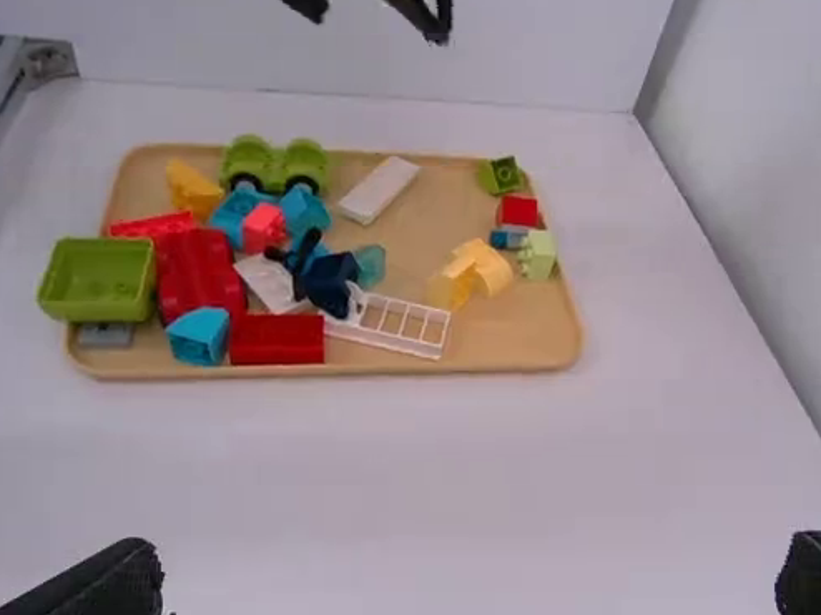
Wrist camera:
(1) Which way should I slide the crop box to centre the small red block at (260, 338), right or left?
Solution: Left.
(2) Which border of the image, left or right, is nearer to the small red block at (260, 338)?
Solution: Left.
